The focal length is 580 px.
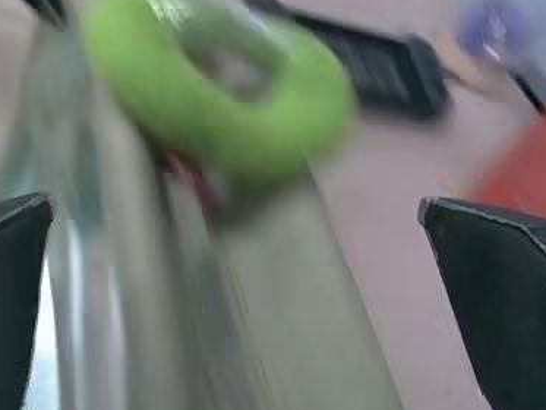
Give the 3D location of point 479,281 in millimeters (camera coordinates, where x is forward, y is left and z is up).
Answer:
(94, -31, -11)

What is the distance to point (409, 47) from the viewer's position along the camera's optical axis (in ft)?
1.771

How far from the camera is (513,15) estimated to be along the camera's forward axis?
58.6cm

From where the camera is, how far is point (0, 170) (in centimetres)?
29.8

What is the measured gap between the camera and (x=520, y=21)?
23.20 inches

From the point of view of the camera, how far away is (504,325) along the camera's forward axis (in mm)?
87

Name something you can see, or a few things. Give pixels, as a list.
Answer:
- keychain [217, 91]

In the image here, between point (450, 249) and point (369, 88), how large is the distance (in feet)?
1.308

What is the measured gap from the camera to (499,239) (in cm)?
8.8

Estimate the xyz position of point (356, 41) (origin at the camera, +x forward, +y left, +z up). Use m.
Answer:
(0.510, -0.073, 0.143)

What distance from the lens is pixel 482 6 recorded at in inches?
23.47

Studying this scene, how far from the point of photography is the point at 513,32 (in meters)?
0.594
